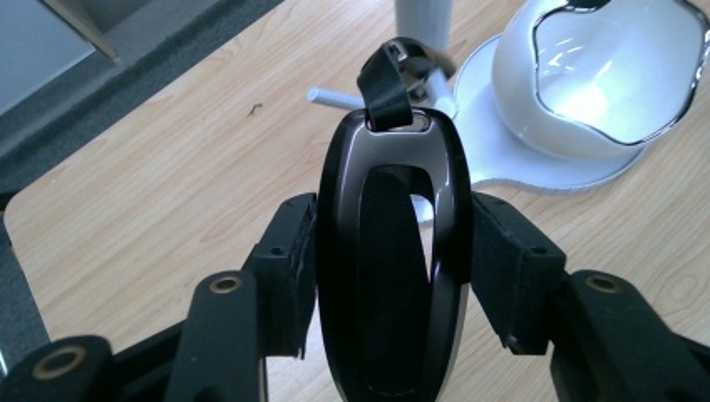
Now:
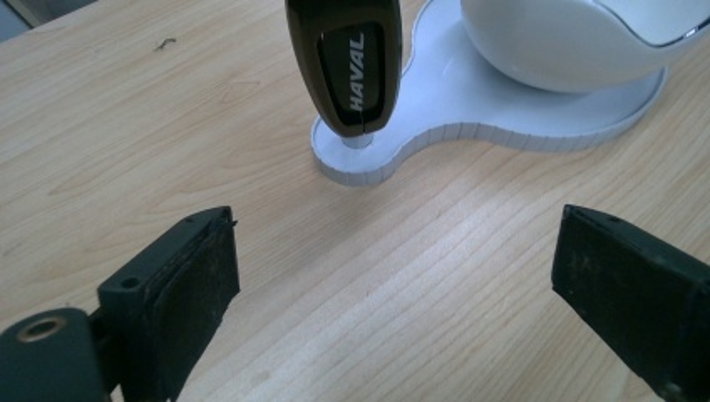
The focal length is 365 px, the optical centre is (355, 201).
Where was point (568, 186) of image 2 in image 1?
[574, 223]
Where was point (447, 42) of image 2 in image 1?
[481, 104]
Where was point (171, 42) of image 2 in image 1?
[259, 107]
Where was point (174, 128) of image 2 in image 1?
[278, 185]
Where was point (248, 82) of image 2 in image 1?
[326, 143]
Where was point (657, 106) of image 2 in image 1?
[647, 152]
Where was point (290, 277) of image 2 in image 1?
hidden
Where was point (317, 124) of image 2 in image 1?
hidden
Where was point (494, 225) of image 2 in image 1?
hidden
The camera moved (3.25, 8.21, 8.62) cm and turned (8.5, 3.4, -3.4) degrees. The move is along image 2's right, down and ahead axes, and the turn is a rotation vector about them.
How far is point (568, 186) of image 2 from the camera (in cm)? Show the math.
In image 1: (574, 223)
Lens distortion: small
Corrected for the turn = (574, 223) rotated by (-8.5, -3.4, 3.4) degrees = (547, 289)
Shift in y = 289 - 186 = 103 px
Pixels from centre = 289 - 201 = 88 px
Depth = (focal length × move down - pixels from centre × move ahead) / shift = (365 × 8.21 - 88 × 8.62) / 103 = (2996.65 - 758.56) / 103 = 2238.09 / 103 = 21.7 cm
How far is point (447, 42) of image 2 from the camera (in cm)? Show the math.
In image 1: (481, 104)
Lens distortion: small
Corrected for the turn = (481, 104) rotated by (-8.5, -3.4, 3.4) degrees = (458, 168)
Shift in y = 168 - 42 = 126 px
Pixels from centre = 168 - 201 = -33 px
Depth = (focal length × move down - pixels from centre × move ahead) / shift = (365 × 8.21 - (-33) × 8.62) / 126 = (2996.65 - (-284.46)) / 126 = 3281.11 / 126 = 26.0 cm
